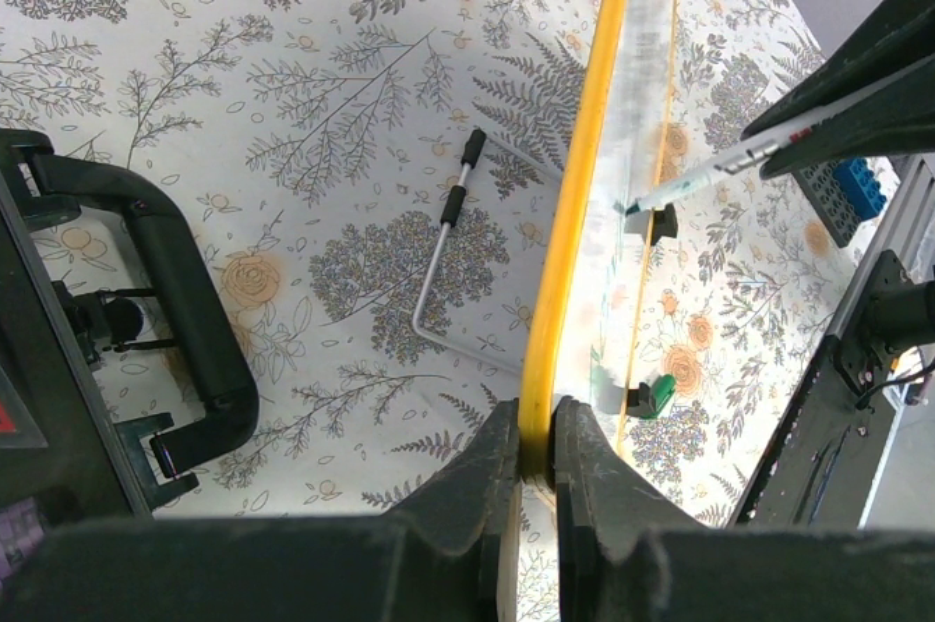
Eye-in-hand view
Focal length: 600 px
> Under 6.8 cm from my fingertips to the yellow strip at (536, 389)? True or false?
True
